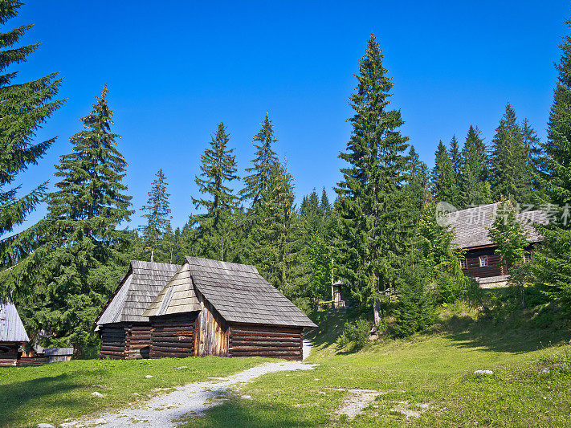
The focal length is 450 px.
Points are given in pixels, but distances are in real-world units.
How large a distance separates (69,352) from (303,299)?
19067 mm

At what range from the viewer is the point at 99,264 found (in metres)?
38.1

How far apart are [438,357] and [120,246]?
29.0 m

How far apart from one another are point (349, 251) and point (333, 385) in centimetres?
1945

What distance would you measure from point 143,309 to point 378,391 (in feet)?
66.4

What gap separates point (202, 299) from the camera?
24713mm

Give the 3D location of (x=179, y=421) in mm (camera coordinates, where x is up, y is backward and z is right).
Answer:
(-4214, -9112, -2146)

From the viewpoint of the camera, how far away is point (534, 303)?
25625 mm

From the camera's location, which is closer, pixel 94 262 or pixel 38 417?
pixel 38 417

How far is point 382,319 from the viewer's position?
32.8 m

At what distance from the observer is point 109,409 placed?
10.3 meters

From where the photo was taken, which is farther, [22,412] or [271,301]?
[271,301]

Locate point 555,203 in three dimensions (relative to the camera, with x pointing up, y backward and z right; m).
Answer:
(0.46, -19.38, 11.78)

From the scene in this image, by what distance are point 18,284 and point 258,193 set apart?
39.5 m

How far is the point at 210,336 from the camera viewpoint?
78.4ft

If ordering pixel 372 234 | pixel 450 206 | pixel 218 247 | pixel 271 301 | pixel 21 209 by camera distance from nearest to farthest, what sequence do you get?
pixel 21 209, pixel 271 301, pixel 372 234, pixel 218 247, pixel 450 206

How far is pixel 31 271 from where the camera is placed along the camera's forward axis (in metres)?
14.6

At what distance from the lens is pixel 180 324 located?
25.5 m

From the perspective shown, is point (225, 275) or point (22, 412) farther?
point (225, 275)

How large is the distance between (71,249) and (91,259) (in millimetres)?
1782

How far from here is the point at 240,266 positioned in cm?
3008

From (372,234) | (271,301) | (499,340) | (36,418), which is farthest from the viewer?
(372,234)

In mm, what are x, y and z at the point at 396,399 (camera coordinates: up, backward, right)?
(-4506, -10843, 2693)
